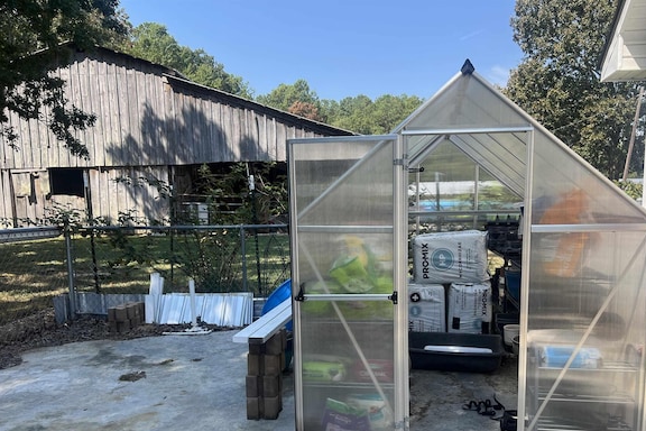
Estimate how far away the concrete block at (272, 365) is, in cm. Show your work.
Edge pixels: (273, 354), (273, 375)
True size ≈ 17.3 cm
Size in pixels = 375 - 354 = 21 px
Focal length ≈ 480 px
Depth = focal length · true size / size in pixels = 480 · 17.3 / 21 = 395.4 cm
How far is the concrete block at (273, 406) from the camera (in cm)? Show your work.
Edge pixels: (272, 397), (272, 419)
True size ≈ 18.7 cm
Size in pixels = 419 - 397 = 22 px
Depth = focal length · true size / size in pixels = 480 · 18.7 / 22 = 408.0 cm
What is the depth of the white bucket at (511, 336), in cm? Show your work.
Edge pixels: (511, 324), (511, 346)
True size ≈ 21.9 cm
Size in pixels = 346 - 324 = 22 px
Depth = focal length · true size / size in pixels = 480 · 21.9 / 22 = 477.8 cm
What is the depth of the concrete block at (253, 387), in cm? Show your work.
Edge pixels: (254, 375), (254, 397)
True size ≈ 18.1 cm
Size in pixels = 397 - 375 = 22 px
Depth = focal length · true size / size in pixels = 480 · 18.1 / 22 = 394.9 cm
